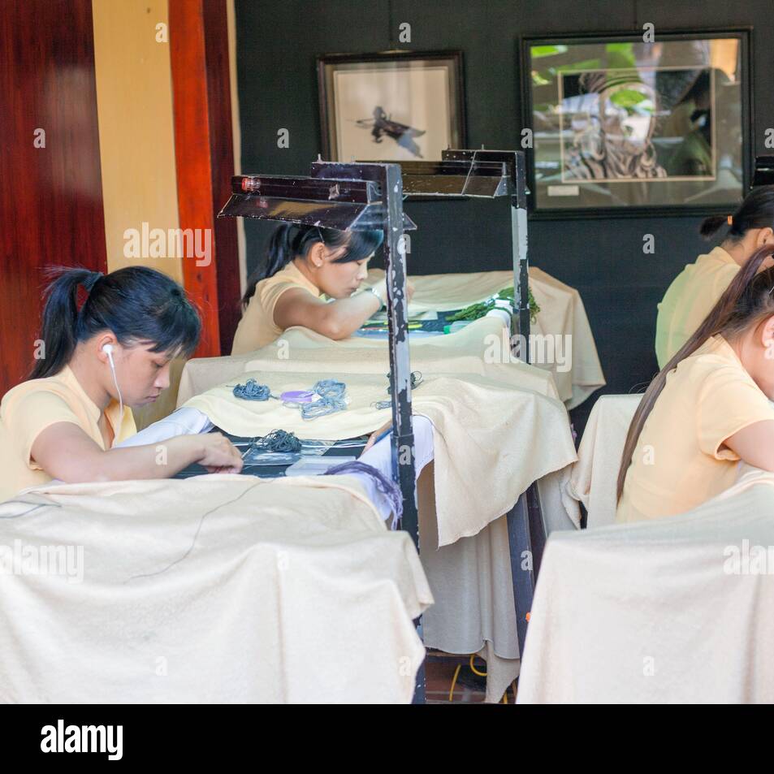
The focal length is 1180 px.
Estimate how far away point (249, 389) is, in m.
2.60
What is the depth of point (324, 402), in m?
2.55
